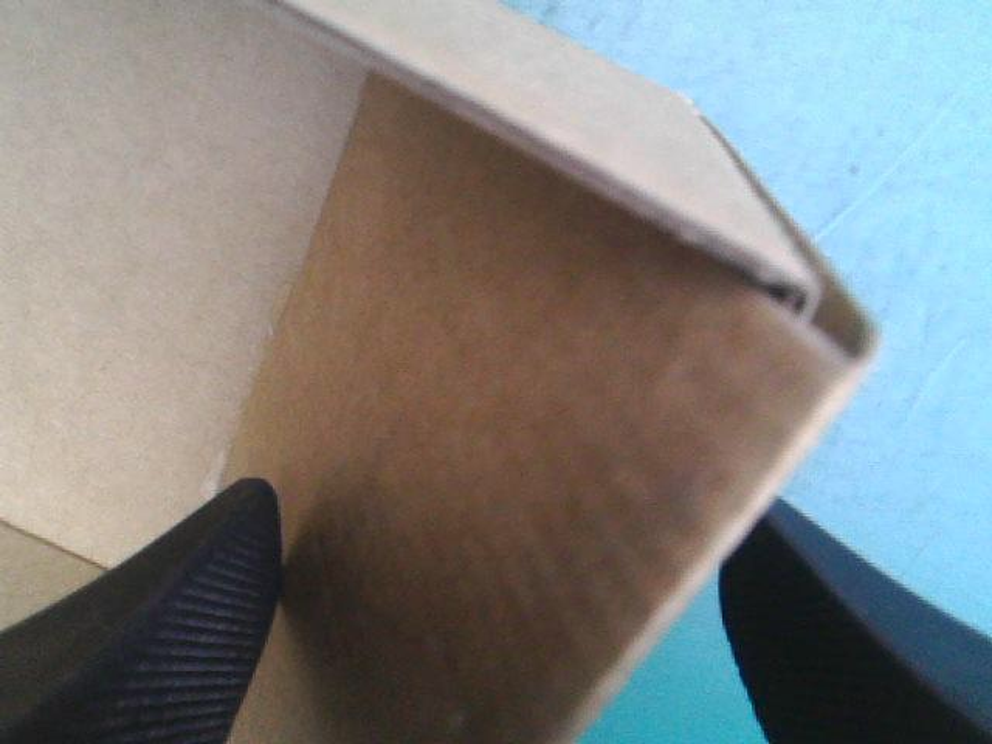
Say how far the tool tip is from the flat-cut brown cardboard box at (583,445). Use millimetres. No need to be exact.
~47 mm
